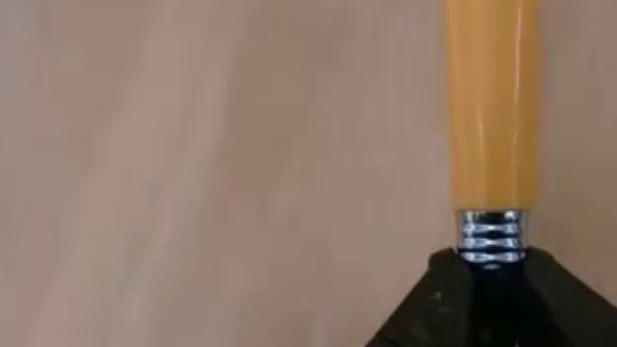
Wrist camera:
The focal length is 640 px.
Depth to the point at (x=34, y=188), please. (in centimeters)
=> Estimated at 17 cm.
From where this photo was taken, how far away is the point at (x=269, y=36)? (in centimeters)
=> 16 cm from the camera.
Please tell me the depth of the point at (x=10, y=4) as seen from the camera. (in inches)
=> The point at (x=10, y=4) sits about 7 in away.
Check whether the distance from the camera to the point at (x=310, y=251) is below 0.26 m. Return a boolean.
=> true
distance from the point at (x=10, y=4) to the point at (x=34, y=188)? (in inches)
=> Roughly 2 in in a straight line.
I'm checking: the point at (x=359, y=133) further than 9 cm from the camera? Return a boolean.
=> true
